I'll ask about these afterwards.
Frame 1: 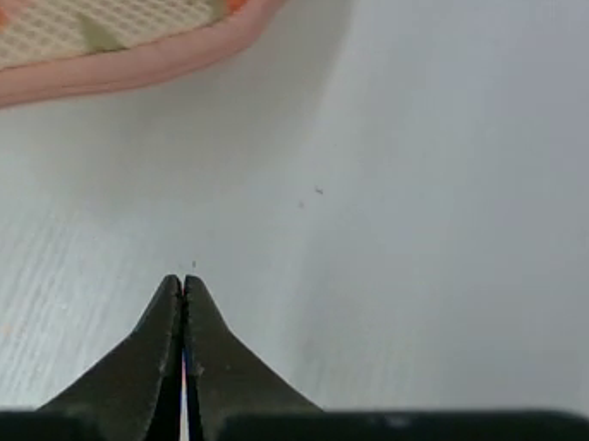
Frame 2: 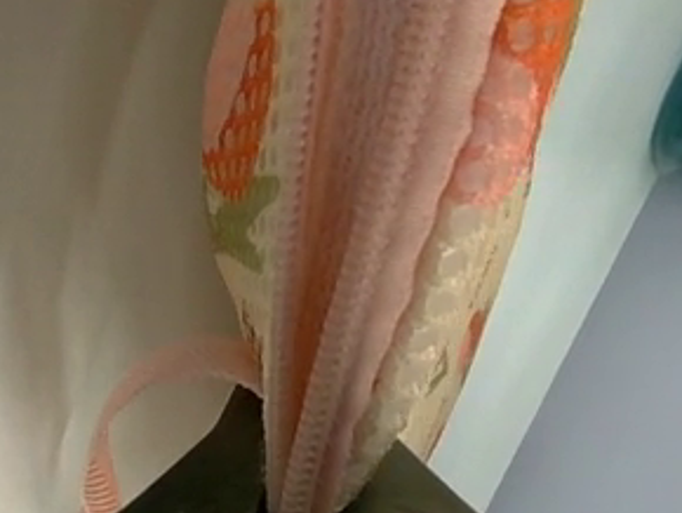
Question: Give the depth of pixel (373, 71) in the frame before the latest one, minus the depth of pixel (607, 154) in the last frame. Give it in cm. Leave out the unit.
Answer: -30.2

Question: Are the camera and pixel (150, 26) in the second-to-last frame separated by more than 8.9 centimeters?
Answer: yep

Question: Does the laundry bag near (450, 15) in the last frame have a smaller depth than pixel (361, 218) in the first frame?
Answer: yep

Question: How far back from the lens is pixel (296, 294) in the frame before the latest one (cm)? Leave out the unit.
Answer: 24.5

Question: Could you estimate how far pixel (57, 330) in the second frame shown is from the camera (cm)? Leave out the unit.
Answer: 18.7

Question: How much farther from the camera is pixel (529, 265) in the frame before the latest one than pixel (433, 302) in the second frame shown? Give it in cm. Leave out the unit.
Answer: 16.7

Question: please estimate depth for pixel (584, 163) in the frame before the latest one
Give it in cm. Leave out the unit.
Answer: 26.0

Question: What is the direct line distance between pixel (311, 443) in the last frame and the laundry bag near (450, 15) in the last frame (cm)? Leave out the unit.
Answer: 4.1

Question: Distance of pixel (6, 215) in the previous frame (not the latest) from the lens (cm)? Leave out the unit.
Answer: 24.2

